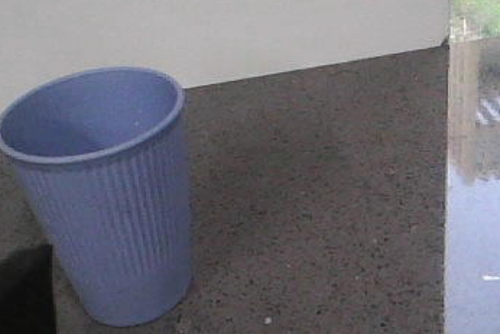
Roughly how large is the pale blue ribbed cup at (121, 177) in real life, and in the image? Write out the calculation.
Actual size ≈ 12.0 cm
Endpoints: (68, 77), (184, 294)
Size in the image = √((184 − 68)² + (294 − 77)²) = 246 px
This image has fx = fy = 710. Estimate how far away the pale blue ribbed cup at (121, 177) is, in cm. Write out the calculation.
Distance = focal length × actual size ÷ size in the image = 710 × 12.0 ÷ 246 = 34.6 cm
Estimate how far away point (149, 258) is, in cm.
31.9
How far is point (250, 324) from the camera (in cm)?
33.7
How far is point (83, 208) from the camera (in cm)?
29.1
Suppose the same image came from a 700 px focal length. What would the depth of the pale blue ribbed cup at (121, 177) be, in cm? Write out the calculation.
Distance = focal length × actual size ÷ size in the image = 700 × 12.0 ÷ 246 = 34.1 cm
